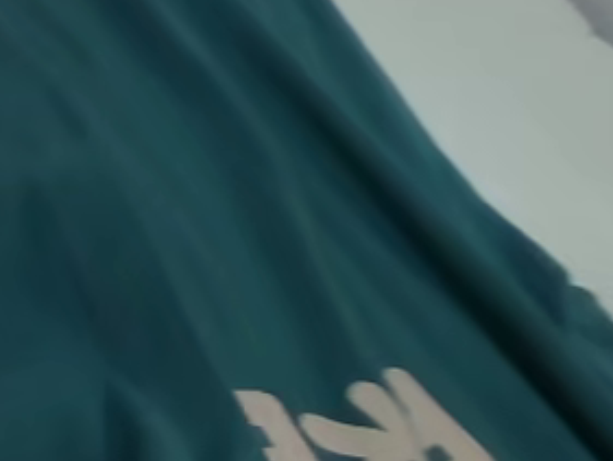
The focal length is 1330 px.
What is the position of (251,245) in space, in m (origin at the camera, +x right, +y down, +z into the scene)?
(-0.017, 0.005, 0.423)

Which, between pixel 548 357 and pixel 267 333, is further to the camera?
pixel 548 357

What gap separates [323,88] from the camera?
1.713 ft

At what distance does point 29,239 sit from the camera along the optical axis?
1.151 feet

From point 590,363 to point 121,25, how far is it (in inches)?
8.20

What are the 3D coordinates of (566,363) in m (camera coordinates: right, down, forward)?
(0.089, 0.046, 0.463)

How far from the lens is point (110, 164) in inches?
16.02

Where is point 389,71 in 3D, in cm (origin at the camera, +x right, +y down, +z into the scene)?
(3.9, -7.4, 63.5)

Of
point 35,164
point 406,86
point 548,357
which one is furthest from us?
point 406,86

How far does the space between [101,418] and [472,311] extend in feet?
0.668

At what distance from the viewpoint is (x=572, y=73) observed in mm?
837

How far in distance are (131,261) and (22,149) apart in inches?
1.84

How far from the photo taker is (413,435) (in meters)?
0.396

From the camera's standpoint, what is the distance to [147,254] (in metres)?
0.382

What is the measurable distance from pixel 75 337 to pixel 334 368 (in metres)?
0.095

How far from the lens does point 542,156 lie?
68.1 centimetres

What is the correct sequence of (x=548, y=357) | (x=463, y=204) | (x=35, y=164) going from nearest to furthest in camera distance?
(x=35, y=164), (x=548, y=357), (x=463, y=204)

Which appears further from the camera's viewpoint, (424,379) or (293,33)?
(293,33)

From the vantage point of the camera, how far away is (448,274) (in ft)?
1.596

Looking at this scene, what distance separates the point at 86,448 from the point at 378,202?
22.9 cm

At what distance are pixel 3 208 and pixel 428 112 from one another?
309mm

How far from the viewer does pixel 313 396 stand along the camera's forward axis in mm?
379
